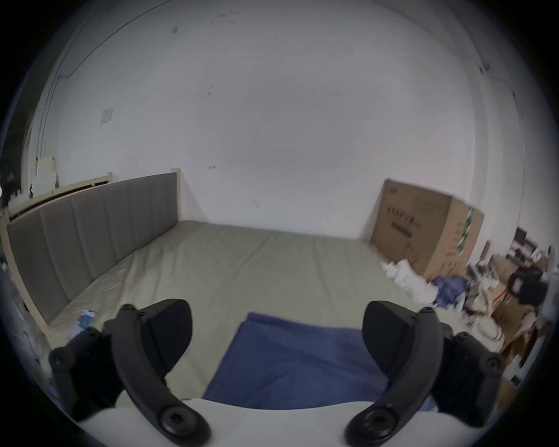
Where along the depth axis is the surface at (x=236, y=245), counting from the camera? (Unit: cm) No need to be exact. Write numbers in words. Eighty-eight centimetres.
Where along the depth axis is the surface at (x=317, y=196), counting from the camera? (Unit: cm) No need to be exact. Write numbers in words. One hundred eleven centimetres.
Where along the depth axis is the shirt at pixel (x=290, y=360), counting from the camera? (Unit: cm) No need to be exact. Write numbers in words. Thirty-two centimetres.
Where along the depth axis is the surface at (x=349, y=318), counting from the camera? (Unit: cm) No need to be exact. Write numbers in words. Forty-seven centimetres.
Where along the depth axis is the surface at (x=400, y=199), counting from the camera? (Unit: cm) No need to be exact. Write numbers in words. Eighty-nine centimetres.
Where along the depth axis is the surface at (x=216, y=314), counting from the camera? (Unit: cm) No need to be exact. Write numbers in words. Forty-three centimetres.
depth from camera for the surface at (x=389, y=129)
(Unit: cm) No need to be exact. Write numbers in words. Ninety-two centimetres.
